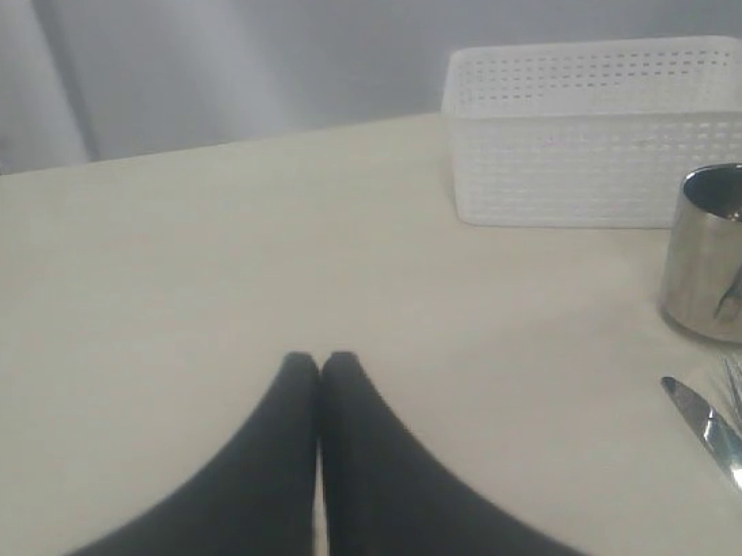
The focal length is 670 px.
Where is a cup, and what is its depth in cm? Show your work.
Position in the image: (715, 251)
Opposite edges: (710, 166), (710, 339)
Apparent size = 339 - 166 = 173 px
Actual size ~ 9.4 cm
Distance from the camera = focal length * actual size / apparent size = 670 * 9.4 / 173 = 36.4 cm
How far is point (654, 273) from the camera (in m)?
0.431
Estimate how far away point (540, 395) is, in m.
0.356
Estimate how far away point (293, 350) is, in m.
0.407
